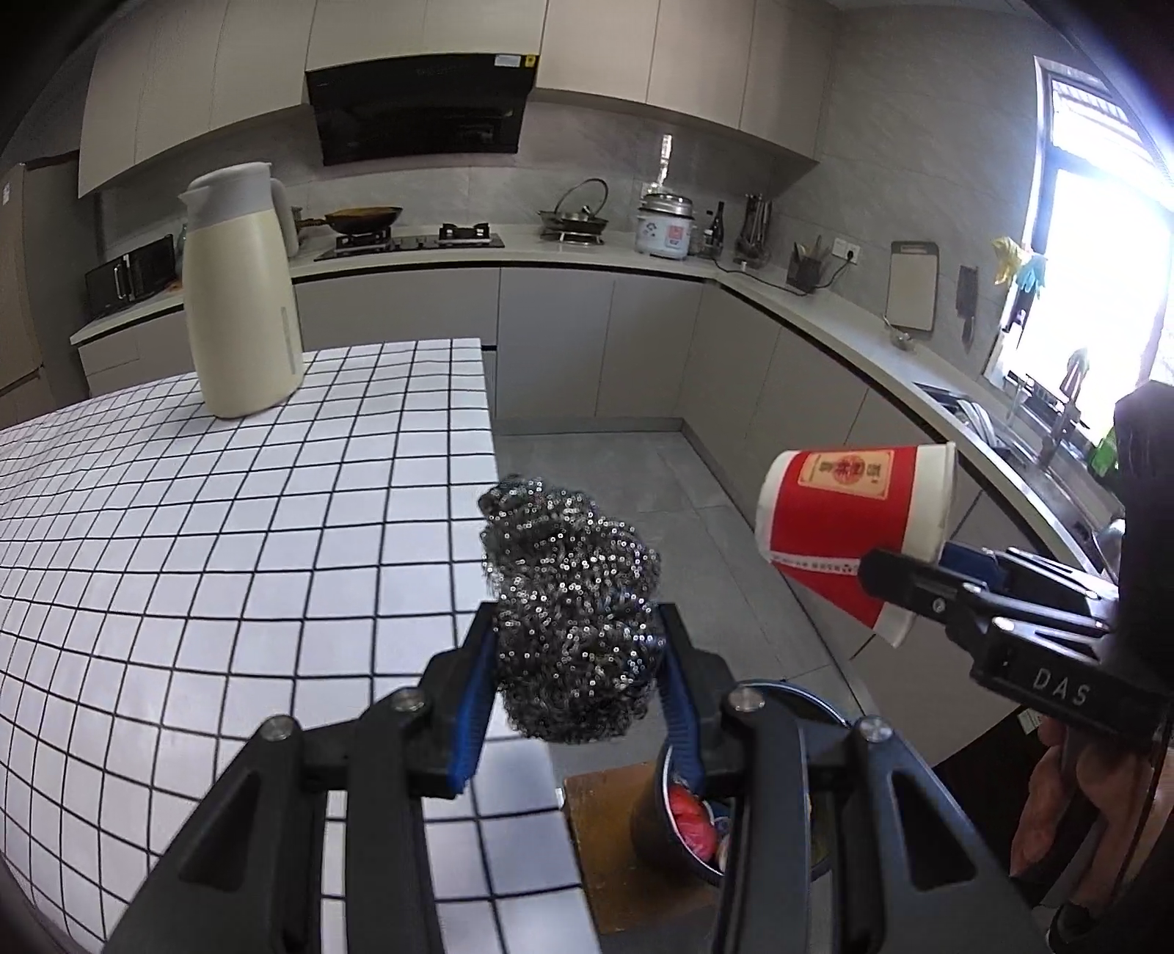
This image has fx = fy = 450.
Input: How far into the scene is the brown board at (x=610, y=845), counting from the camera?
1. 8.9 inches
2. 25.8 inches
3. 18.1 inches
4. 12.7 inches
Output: 3
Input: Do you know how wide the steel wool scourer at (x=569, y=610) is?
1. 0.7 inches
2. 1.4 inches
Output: 2
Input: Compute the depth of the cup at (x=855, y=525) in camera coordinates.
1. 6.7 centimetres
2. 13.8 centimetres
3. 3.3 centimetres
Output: 2
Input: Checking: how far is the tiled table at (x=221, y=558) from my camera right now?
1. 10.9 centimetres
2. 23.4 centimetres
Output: 2
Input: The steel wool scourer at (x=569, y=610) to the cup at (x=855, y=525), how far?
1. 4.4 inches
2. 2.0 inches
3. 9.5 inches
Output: 1
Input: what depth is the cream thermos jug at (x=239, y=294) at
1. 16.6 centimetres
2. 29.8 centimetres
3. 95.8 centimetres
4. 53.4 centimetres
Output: 2
